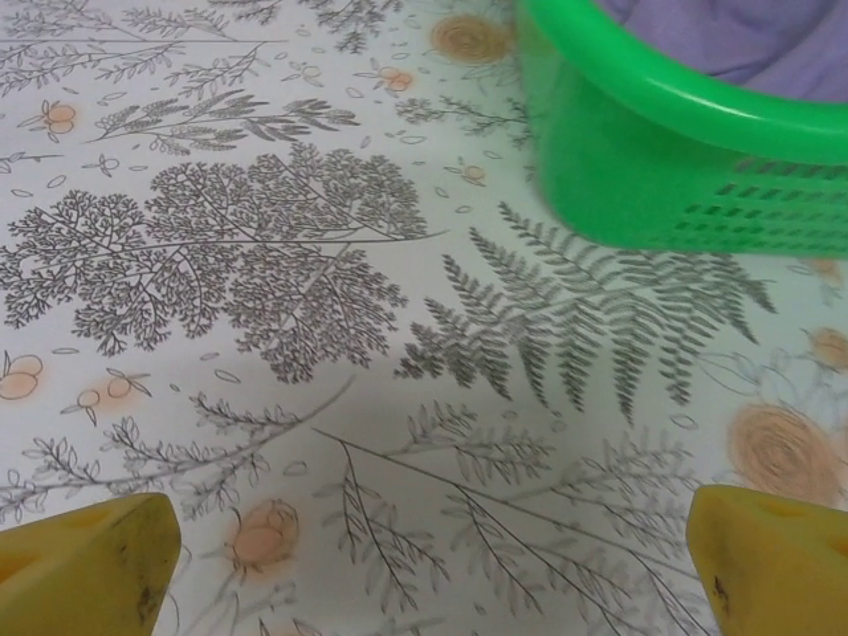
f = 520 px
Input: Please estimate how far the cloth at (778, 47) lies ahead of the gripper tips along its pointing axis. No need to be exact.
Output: 0.17 m
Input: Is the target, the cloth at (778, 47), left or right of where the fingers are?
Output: right
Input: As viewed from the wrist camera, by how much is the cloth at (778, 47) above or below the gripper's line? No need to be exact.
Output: 0.08 m up
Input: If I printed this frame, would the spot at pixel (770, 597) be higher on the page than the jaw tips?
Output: no
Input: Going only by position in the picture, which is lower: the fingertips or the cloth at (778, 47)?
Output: the fingertips
